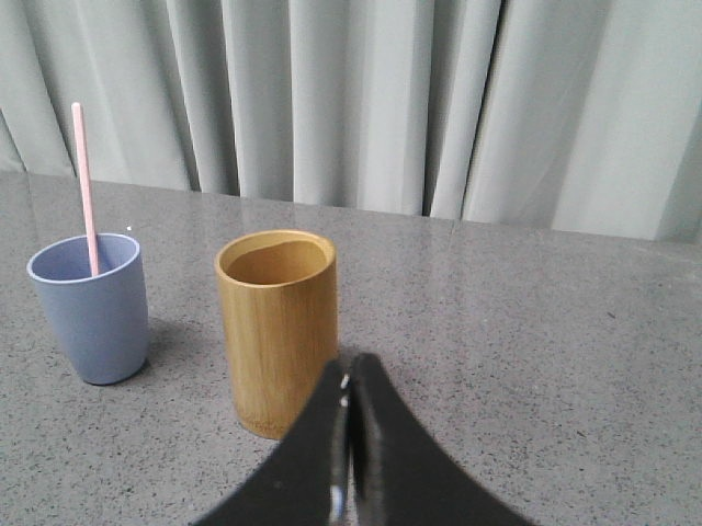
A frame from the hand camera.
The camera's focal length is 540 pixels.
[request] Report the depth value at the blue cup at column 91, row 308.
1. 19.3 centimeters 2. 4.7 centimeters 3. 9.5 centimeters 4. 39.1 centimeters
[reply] 4
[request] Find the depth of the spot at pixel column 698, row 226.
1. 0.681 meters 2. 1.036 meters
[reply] 1
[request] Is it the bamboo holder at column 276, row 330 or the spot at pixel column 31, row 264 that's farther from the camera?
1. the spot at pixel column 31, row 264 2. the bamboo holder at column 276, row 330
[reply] 1
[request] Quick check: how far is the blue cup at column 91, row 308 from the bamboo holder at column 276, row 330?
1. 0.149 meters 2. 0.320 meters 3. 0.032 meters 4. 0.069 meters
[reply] 1
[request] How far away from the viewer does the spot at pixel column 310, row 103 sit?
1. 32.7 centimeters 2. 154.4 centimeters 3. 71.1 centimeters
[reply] 3
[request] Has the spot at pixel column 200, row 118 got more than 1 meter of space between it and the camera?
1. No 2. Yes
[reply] 1
